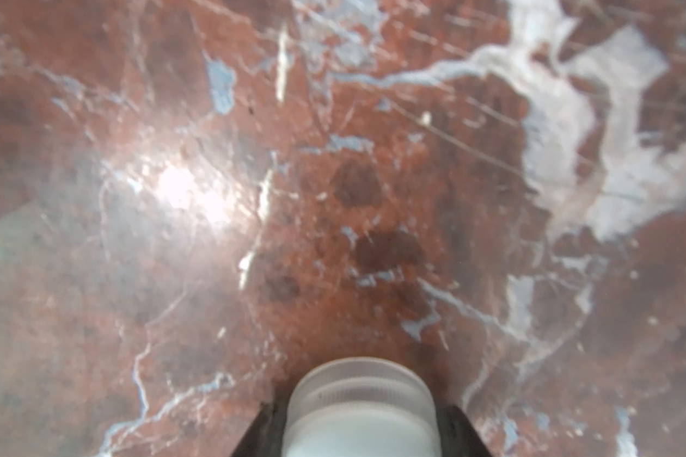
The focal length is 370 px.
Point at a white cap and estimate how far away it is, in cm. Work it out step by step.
Position in the image: (361, 440)
Opposite edges: (284, 440), (439, 440)
Apparent size = 439 − 284 = 155 px
Real size ≈ 3.6 cm
Distance = focal length × real size / apparent size = 370 × 3.6 / 155 = 8.6 cm
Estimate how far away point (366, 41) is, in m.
0.063
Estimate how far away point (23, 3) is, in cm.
6.1
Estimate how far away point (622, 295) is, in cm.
8.5
